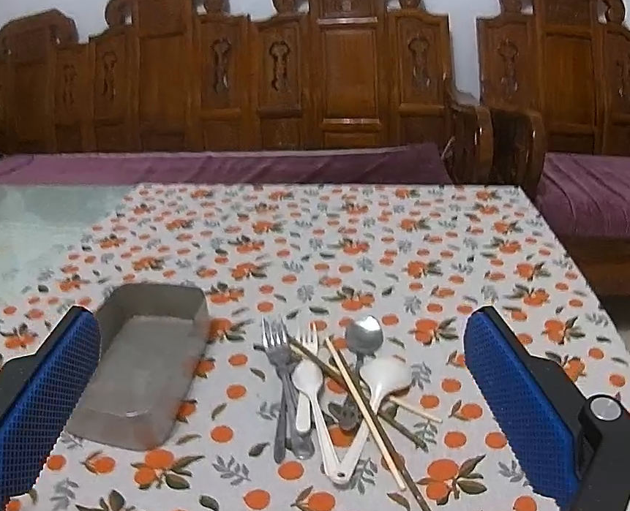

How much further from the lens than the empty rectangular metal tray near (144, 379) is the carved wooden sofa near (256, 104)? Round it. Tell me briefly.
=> 106 centimetres behind.
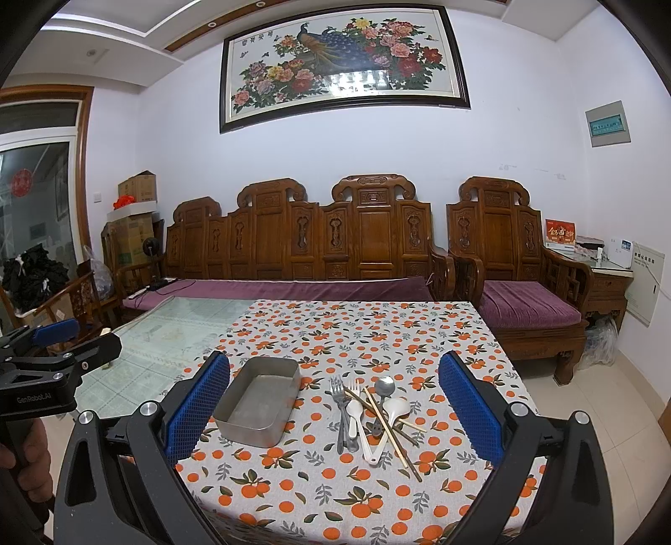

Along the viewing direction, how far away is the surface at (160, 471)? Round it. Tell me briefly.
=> 4 centimetres, roughly.
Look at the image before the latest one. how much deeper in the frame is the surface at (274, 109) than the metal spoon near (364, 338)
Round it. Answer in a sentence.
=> I'd say 101 centimetres.
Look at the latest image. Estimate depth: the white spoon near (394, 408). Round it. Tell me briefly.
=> About 42 centimetres.
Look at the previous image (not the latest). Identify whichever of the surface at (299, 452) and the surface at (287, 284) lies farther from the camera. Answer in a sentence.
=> It's the surface at (287, 284).
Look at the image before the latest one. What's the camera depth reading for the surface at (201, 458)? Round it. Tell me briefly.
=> 37 centimetres or so.
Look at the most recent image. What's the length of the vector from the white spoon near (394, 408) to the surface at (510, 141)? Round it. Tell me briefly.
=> roughly 178 centimetres
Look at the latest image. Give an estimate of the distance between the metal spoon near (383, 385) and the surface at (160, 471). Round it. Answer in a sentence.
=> That's roughly 50 centimetres.
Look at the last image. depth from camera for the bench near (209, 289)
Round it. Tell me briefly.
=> Depth: 159 centimetres.
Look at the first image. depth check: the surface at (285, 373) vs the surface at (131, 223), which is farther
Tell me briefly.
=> the surface at (131, 223)
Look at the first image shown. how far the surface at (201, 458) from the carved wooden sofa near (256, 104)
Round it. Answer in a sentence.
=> They're about 135 centimetres apart.
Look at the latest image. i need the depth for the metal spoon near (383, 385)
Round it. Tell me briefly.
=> Approximately 49 centimetres.
